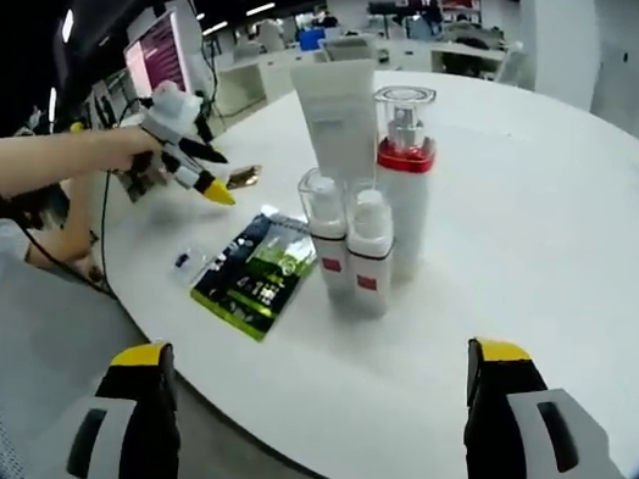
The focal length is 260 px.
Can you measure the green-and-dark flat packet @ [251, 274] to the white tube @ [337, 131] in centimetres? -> 17.7 centimeters.
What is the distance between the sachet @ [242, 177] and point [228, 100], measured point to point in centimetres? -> 342.8 centimeters.
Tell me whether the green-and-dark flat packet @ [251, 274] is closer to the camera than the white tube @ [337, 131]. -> Nope.
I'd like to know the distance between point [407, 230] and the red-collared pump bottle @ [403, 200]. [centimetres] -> 3.0 centimeters.
